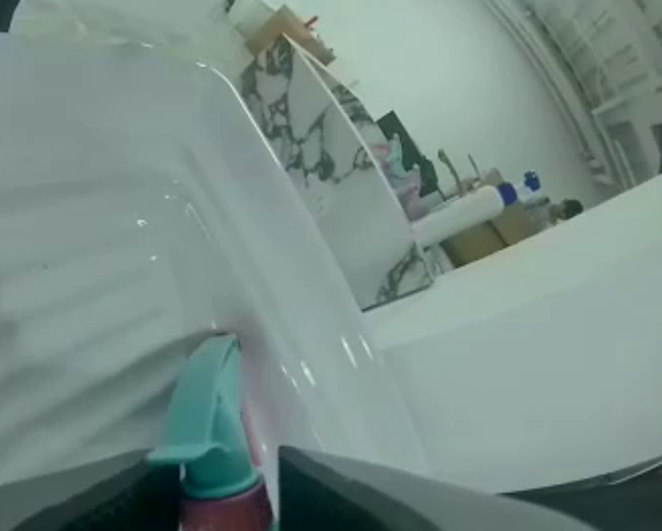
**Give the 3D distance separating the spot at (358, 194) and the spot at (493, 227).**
Around 121.6cm.

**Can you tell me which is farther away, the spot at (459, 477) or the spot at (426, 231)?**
The spot at (426, 231) is further away.

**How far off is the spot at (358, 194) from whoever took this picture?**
45.9cm.

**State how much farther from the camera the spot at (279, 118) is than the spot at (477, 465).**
by 14.4cm

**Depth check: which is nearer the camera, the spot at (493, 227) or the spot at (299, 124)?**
The spot at (299, 124) is closest.

